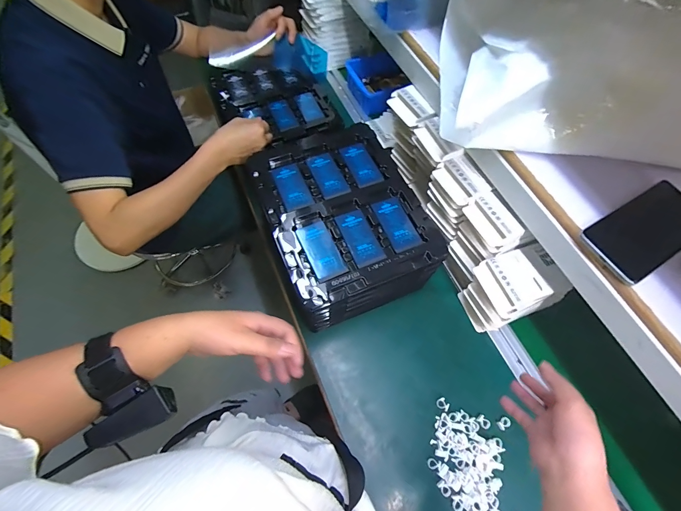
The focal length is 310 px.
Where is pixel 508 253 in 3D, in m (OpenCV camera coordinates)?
(0.257, -0.003, 0.478)

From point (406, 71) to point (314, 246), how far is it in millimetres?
375

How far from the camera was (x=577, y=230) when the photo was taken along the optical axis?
369 mm

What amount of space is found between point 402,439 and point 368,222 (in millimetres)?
330

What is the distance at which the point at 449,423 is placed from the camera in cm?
47.9

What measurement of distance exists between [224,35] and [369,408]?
1.052 metres

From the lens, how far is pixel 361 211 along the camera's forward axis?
0.469 m

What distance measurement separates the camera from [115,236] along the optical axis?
0.497m

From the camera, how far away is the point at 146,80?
729 mm

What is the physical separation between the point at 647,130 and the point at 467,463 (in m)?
0.495

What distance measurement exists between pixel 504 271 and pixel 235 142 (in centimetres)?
48.5

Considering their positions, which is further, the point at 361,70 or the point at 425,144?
the point at 361,70

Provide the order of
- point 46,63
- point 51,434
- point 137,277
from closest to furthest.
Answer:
point 51,434 → point 46,63 → point 137,277

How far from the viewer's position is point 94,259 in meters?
1.218

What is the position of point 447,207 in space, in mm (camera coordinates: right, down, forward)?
(174, -78, 506)

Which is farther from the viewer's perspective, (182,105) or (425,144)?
(182,105)

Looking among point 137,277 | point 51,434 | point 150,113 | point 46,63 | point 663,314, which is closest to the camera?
point 51,434

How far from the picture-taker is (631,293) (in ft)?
1.126

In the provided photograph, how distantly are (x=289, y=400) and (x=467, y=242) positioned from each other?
2.881ft

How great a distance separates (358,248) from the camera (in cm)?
44.0

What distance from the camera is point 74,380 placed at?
27.3 cm

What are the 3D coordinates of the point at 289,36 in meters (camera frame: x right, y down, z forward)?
(-0.112, -0.485, 0.691)

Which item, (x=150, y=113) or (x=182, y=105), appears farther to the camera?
(x=182, y=105)
